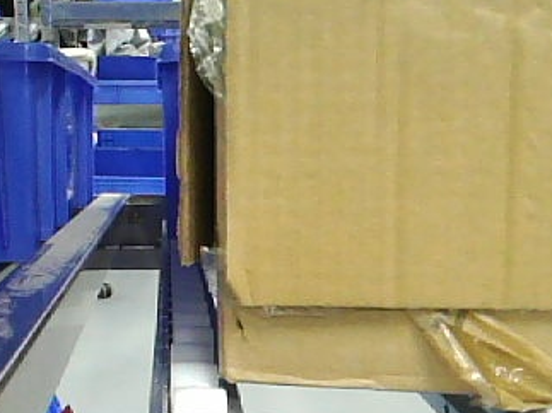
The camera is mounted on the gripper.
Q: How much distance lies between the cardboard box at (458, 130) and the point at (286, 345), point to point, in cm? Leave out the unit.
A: 10.7
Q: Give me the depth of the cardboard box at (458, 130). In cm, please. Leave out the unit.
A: 33.2
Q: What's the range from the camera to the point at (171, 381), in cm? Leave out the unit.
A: 35.5
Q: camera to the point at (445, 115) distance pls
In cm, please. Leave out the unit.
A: 33.1
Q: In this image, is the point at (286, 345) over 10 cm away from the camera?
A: yes
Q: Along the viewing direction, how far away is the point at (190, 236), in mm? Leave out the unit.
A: 362
